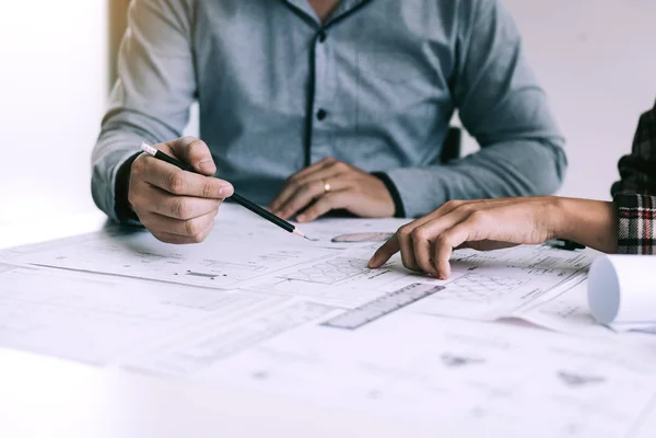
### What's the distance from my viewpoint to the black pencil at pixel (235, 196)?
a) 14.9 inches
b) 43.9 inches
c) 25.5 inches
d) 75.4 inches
b)

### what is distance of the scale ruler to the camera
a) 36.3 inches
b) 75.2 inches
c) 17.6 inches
a)

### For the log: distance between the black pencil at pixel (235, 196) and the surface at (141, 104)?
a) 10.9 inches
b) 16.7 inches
b)

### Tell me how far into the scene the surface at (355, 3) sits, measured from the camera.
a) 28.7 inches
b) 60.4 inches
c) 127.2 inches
b)

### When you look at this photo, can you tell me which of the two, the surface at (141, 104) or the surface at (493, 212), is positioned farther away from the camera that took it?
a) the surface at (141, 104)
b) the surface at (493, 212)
a)

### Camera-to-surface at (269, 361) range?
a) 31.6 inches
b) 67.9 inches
a)

